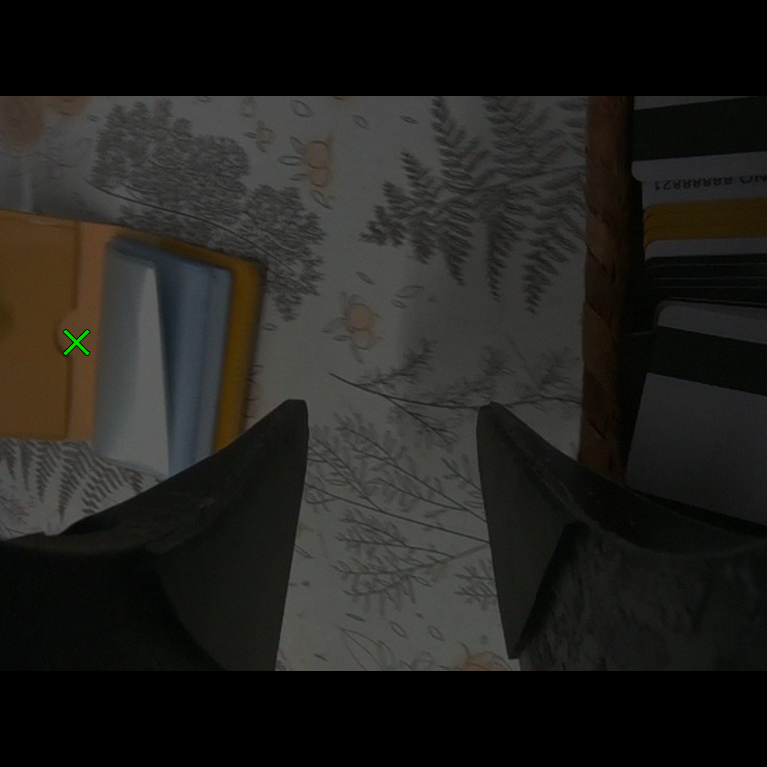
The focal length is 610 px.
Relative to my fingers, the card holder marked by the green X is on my left.
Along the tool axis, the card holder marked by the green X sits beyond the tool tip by 9.2 centimeters.
